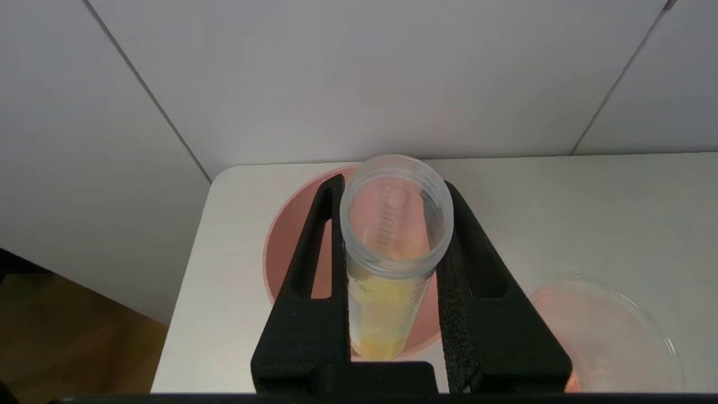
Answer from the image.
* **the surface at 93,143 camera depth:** 14.3 inches
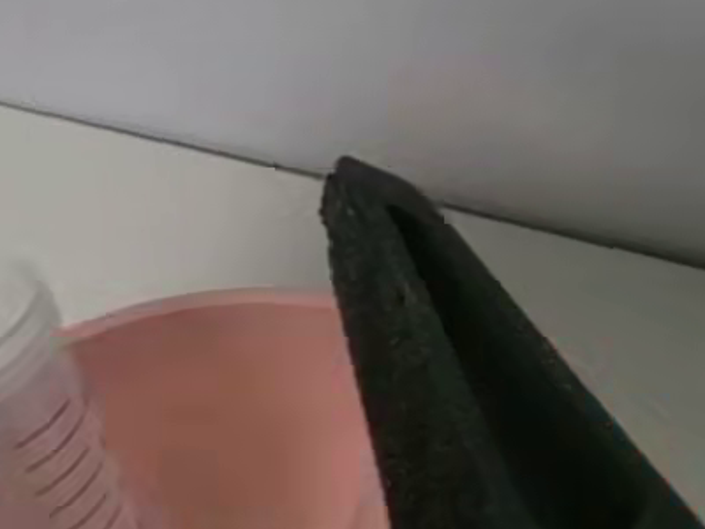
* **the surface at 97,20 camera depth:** 9.8 inches
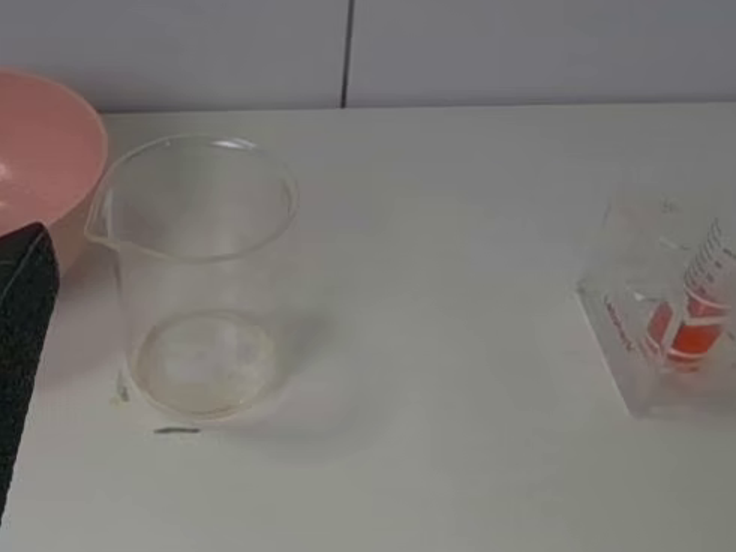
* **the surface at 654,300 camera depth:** 19.6 inches
